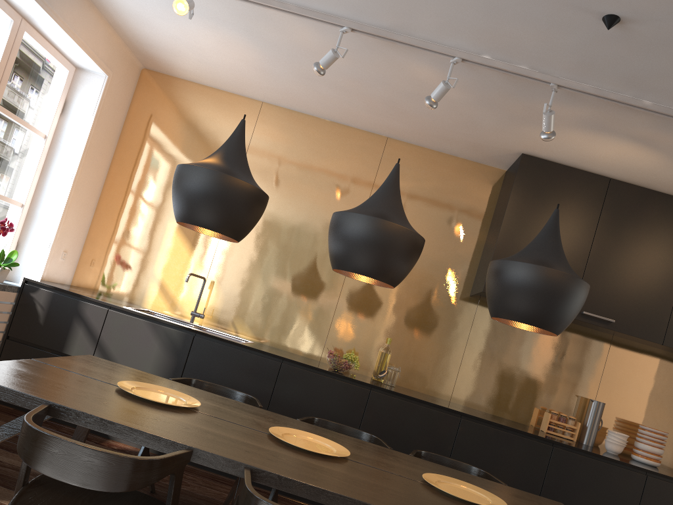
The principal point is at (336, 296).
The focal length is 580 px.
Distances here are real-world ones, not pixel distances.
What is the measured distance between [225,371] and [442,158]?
2.41m

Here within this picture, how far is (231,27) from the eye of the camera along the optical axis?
364 centimetres

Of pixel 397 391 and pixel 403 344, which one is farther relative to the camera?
pixel 403 344

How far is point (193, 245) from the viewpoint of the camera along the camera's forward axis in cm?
474

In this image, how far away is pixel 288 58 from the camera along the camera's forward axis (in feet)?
12.6

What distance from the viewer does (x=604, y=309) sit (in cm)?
411

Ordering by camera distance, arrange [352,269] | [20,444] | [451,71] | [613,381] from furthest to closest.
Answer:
[613,381] > [451,71] > [352,269] > [20,444]

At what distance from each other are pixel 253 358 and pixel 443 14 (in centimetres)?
237

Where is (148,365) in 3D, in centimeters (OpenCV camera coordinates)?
(-129, 47, 397)

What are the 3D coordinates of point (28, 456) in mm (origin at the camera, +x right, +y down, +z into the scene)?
(-861, 447, 1626)

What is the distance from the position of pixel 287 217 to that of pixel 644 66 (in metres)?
2.74

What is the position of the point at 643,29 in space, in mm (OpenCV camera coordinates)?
(1318, -1147, 2499)

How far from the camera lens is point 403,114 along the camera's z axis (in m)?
4.19

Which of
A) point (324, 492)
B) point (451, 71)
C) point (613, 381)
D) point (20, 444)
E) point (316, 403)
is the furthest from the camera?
point (613, 381)

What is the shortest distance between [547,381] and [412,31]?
9.30ft

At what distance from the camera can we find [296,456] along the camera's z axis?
2172 mm

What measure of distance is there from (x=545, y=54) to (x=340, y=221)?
1.48m

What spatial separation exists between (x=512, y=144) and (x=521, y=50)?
4.11 ft

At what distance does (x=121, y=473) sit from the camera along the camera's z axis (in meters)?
1.61

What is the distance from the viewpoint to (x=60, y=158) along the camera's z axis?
4.34m

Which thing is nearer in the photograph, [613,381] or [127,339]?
[127,339]

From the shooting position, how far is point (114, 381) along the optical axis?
2531 mm
